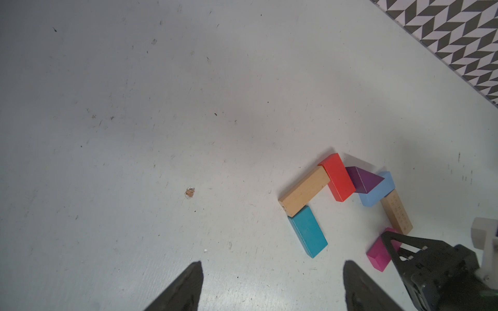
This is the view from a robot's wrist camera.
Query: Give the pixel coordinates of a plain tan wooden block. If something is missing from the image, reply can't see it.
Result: (304, 191)
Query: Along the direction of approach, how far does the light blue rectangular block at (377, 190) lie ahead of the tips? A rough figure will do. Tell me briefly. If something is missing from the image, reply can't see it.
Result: About 161 millimeters along the axis.
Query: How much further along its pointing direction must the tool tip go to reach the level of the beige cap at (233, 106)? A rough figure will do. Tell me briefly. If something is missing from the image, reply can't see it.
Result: can't see it
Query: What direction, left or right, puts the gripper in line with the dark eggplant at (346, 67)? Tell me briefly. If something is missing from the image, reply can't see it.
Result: can't see it
